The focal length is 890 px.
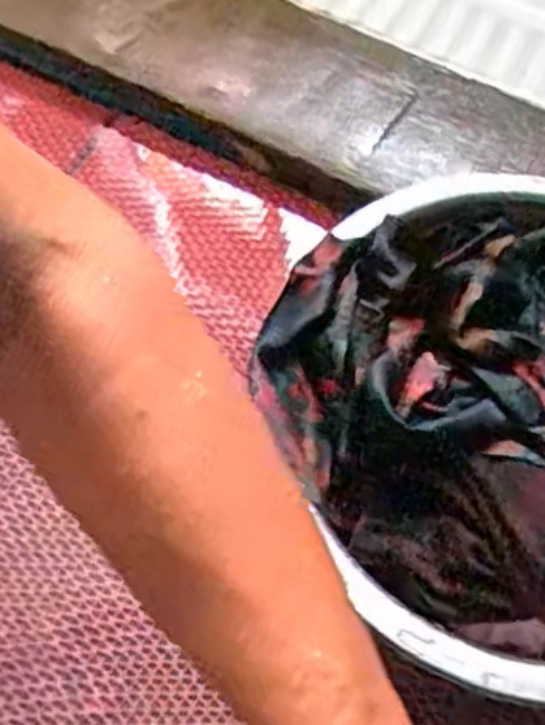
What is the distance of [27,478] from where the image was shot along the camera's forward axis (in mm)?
574

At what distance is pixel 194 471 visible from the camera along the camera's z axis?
269 millimetres

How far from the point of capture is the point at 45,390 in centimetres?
27.2

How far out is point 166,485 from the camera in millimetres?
266

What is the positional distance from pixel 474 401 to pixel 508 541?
7.5 cm

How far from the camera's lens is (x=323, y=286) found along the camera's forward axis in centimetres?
51.8

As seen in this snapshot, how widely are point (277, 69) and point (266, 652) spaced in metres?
0.547

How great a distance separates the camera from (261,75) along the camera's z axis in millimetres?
702

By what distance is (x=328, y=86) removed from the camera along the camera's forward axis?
0.699 meters

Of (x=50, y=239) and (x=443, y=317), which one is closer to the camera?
(x=50, y=239)

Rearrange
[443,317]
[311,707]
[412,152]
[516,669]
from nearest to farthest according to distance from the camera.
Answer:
1. [311,707]
2. [516,669]
3. [443,317]
4. [412,152]

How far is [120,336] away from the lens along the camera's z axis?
27.1cm

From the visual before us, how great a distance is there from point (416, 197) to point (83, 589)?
0.321 meters

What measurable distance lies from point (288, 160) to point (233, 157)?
0.048 m

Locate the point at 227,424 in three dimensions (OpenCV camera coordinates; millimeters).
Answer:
(-14, 20, 282)

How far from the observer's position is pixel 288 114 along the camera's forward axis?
69.1 cm

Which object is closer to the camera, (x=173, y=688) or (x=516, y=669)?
(x=516, y=669)

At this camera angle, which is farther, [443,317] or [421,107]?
[421,107]

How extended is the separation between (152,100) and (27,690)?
1.447 ft

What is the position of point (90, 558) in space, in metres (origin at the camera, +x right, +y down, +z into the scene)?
(-0.110, 0.119, 0.549)

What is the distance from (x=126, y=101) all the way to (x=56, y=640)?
1.358ft

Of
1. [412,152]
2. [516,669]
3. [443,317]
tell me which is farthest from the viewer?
[412,152]

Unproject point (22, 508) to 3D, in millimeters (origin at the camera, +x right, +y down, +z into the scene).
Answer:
(-156, 91, 567)
